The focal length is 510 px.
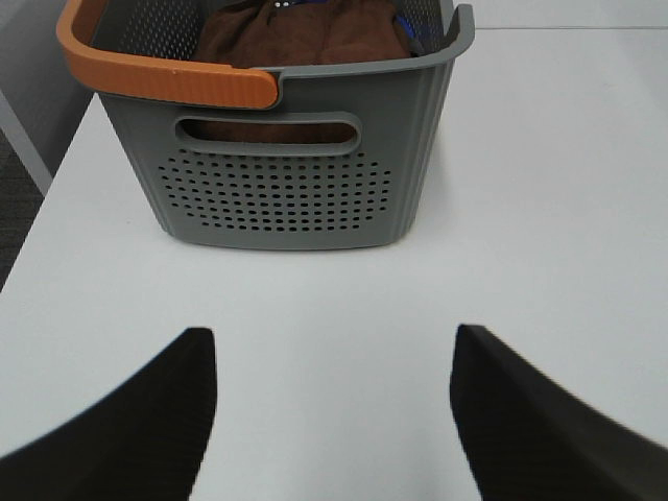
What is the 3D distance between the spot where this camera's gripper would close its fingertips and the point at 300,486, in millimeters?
250

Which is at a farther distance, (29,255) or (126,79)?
(29,255)

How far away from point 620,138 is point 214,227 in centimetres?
43.1

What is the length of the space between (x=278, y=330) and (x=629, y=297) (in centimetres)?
28.6

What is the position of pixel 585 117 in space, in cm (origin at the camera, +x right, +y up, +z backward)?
(27.9, 12.1, -57.2)

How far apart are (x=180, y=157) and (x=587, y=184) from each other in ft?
1.257

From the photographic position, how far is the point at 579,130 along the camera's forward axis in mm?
556

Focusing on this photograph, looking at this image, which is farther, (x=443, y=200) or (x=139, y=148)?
(x=443, y=200)

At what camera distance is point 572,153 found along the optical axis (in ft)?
1.749

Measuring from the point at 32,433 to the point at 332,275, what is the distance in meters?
0.240

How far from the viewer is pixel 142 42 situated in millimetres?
457

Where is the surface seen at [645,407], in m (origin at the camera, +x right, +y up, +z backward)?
(0.220, -0.126, -0.365)

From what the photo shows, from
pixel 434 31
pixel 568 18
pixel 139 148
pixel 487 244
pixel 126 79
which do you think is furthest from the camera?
pixel 568 18

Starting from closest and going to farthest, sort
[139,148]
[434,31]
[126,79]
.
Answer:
[126,79] < [139,148] < [434,31]

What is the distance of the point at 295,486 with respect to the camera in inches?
13.03

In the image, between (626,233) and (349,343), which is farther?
(626,233)

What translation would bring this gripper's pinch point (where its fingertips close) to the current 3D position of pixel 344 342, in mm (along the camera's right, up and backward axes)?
(10, -57, -274)

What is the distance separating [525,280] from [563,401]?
37.0cm

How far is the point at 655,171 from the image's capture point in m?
0.517

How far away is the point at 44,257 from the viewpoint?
44.5 centimetres

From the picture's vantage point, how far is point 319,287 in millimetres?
427

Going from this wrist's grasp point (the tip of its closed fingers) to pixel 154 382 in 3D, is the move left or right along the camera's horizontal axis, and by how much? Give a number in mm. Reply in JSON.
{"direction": "left", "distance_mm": 31}

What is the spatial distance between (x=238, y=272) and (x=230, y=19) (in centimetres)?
24.4

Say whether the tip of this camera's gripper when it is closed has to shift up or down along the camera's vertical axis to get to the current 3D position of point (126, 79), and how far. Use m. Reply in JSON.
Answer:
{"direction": "up", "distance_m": 0.119}

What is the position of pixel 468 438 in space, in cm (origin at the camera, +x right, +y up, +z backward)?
(2.9, -4.5, -11.0)

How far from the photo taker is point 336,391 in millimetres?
370

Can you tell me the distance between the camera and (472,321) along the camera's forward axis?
0.407 meters
